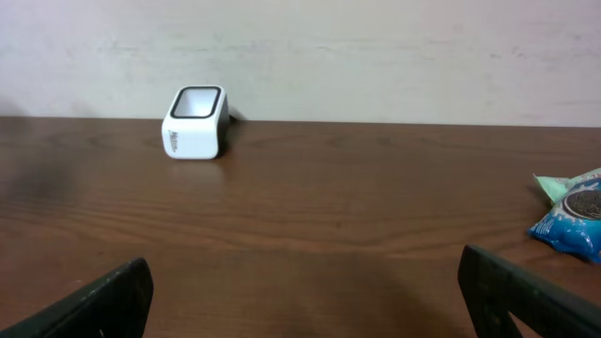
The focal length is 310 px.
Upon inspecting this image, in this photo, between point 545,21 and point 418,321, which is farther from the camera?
point 545,21

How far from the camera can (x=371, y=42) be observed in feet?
1.71

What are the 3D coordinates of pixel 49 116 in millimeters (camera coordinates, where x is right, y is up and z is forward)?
(-518, 106, 629)

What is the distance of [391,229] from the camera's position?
1.151ft

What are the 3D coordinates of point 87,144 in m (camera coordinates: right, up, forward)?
(-0.372, 0.042, 0.536)

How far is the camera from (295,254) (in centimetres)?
31.9

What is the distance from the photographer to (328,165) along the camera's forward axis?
1.556 feet

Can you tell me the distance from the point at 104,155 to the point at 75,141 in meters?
0.09

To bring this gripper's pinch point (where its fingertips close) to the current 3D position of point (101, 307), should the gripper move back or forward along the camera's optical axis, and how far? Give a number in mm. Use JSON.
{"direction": "back", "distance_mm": 25}

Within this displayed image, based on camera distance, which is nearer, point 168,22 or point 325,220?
point 325,220

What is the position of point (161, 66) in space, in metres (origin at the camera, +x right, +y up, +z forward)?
(-0.250, 0.186, 0.555)

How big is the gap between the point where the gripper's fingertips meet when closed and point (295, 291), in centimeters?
20.3

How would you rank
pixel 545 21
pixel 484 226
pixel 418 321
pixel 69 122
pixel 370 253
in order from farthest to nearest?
pixel 69 122
pixel 545 21
pixel 484 226
pixel 370 253
pixel 418 321

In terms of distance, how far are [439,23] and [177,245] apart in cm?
51.9

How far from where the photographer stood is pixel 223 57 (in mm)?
542

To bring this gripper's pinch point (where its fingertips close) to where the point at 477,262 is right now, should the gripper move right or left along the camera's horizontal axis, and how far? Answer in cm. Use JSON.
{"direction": "right", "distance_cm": 4.8}

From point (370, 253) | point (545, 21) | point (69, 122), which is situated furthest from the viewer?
point (69, 122)

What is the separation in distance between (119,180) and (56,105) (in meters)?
0.32

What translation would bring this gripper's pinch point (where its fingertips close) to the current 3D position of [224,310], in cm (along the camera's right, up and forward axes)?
(-6.3, -9.0, 17.0)

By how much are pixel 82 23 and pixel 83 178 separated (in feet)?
0.93

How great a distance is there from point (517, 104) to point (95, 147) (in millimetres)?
772

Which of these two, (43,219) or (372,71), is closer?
(43,219)

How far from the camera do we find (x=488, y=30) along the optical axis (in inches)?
19.88

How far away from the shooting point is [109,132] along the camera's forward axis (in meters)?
0.57

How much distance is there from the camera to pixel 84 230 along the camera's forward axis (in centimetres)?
35.4

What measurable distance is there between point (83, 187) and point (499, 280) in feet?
1.65

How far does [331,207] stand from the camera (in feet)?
1.27
